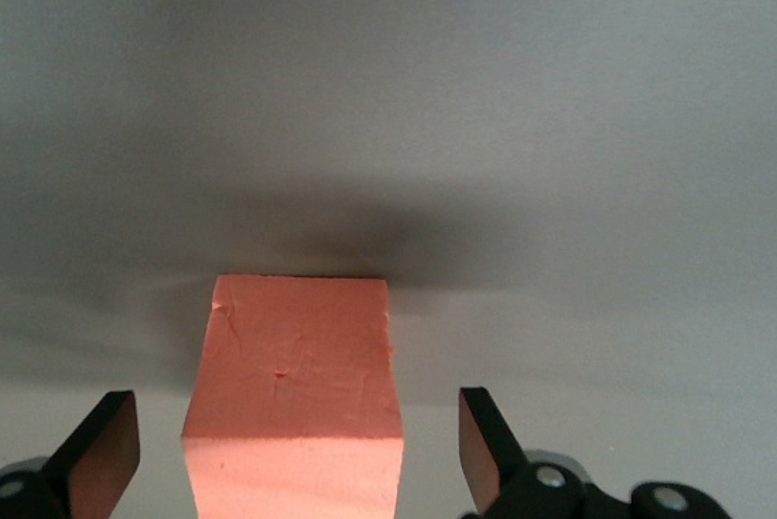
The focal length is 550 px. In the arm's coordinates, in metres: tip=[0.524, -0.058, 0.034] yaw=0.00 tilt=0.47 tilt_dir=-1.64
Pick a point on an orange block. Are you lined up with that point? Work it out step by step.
Orange block: at (293, 437)
Going straight down, the gripper lands at: (299, 399)
Gap right in the image: about 0.000 m
Gap up in the image: about 0.012 m (as if seen from straight overhead; perspective puts the point's pixel below the landing spot)
Image right, in the arm's axes = (cos(yaw), sin(yaw)) = (cos(0.00), sin(0.00)) = (1.000, 0.000)
Image up, in the arm's axes = (-sin(yaw), cos(yaw)) = (0.000, 1.000)
Move = gap right * image right + gap up * image up = 0.000 * (1.000, 0.000) + 0.012 * (0.000, 1.000) = (0.000, 0.012) m
New position = tip + move = (0.524, -0.058) + (0.000, 0.012) = (0.524, -0.046) m
Length of the move = sqrt(0.000^2 + 0.012^2) = 0.012 m
Lined up (within 0.02 m)? 0.012 < 0.02, so yes
